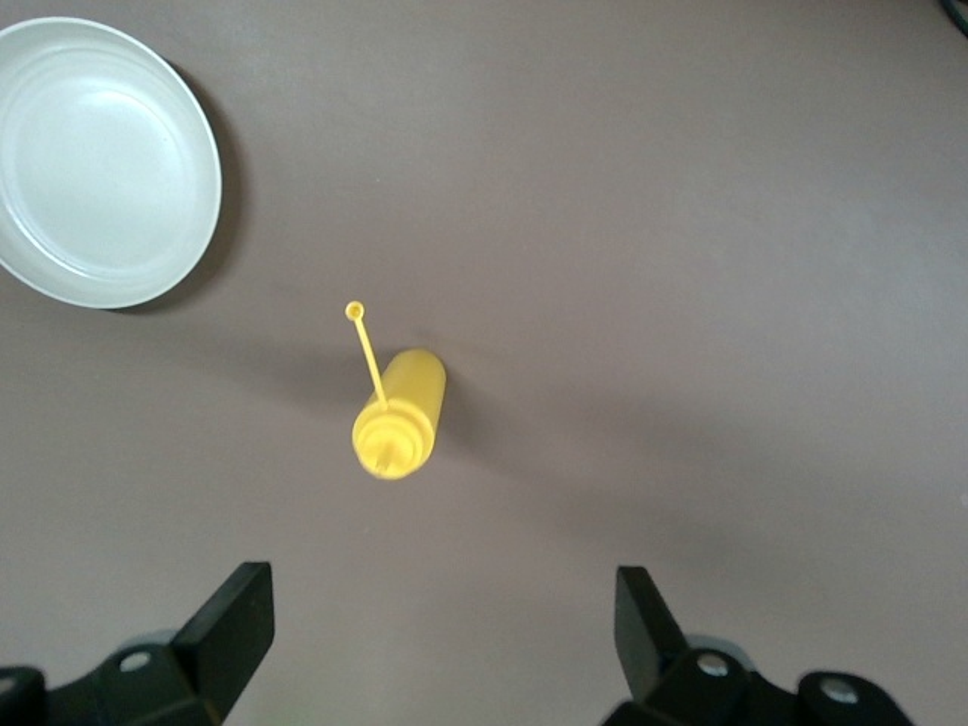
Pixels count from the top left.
Vertical offset of the yellow squeeze bottle w.r.t. gripper axis, tool frame. Report lengths in m. -> Up by 0.004 meters
Is the tool tip left of the yellow squeeze bottle? (yes/no) -> No
Robot: what's my move to the plate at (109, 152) in my own frame, on all axes (m)? -> Left by 0.269 meters, up by 0.187 meters and forward by 0.296 meters
